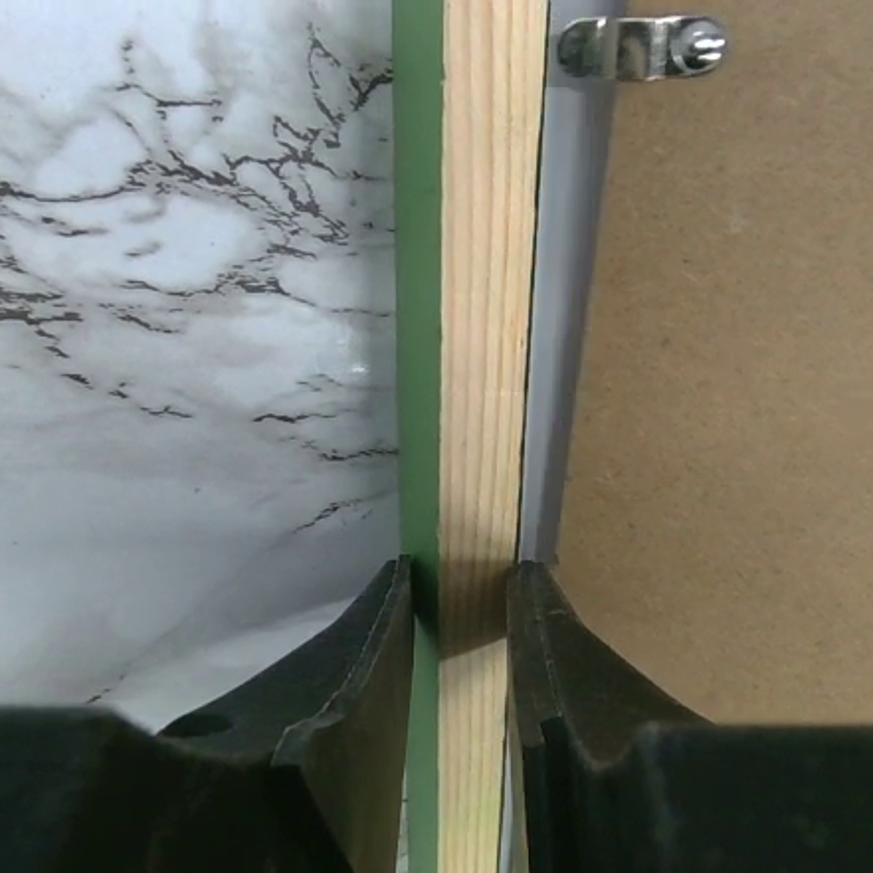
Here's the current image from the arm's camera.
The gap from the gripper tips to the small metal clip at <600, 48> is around 94 mm.
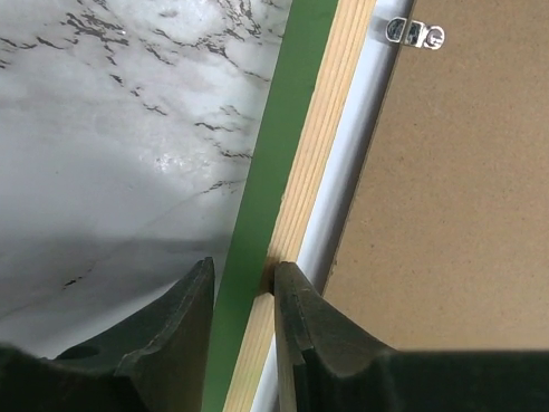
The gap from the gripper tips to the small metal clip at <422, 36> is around 100 mm.
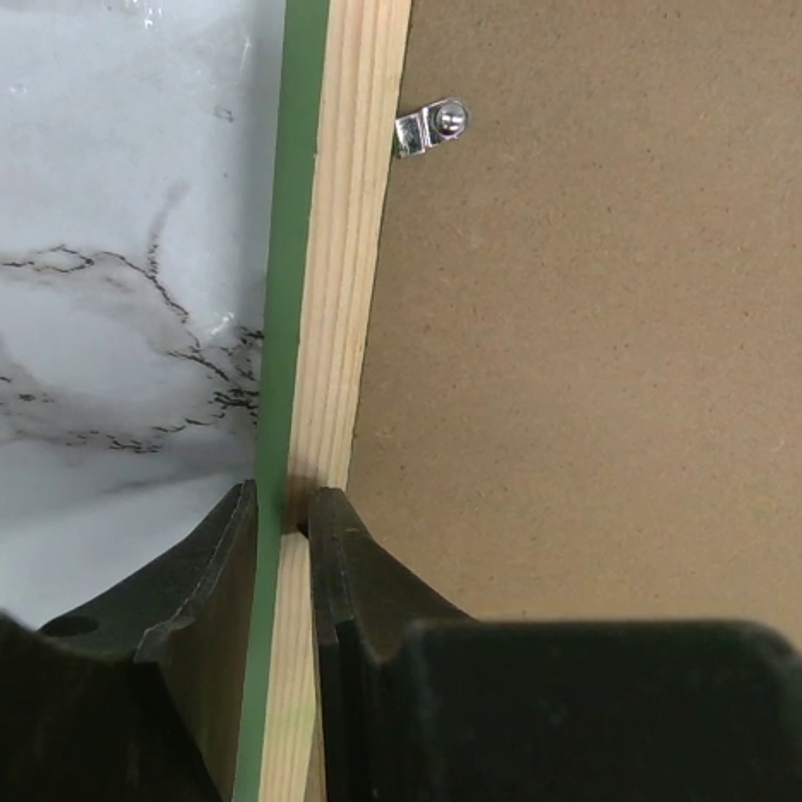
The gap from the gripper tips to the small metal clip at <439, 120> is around 90 mm.
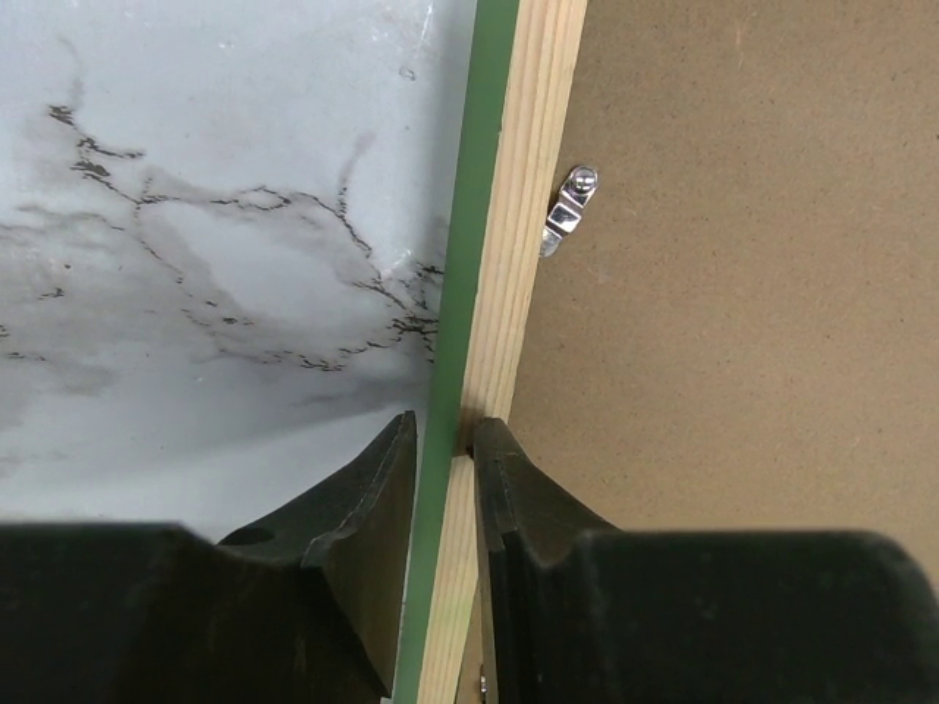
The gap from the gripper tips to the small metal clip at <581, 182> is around 76 mm.
